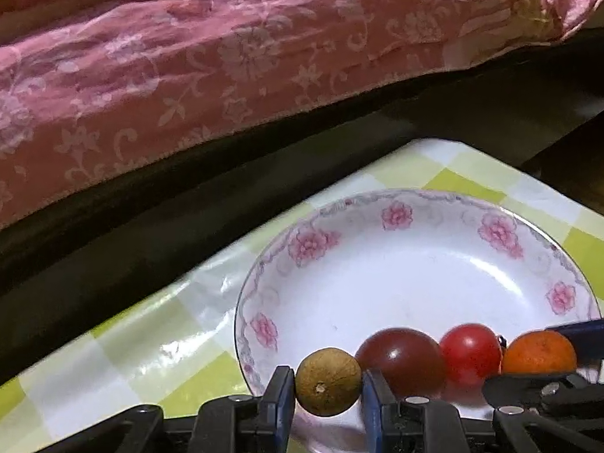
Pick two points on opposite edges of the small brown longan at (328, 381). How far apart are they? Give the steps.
Physical size: about 2.4 cm
Endpoints: (328, 347), (328, 417)
Size in the image = 417 - 347 = 70 px
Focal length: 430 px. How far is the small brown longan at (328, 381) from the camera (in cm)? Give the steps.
Depth = focal length * physical size / size in the image = 430 * 2.4 / 70 = 14.7 cm
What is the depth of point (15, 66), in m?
0.18
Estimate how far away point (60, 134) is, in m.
0.20
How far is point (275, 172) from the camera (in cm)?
28.9
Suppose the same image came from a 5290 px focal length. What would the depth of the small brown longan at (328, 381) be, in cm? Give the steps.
Depth = focal length * physical size / size in the image = 5290 * 2.4 / 70 = 181.4 cm
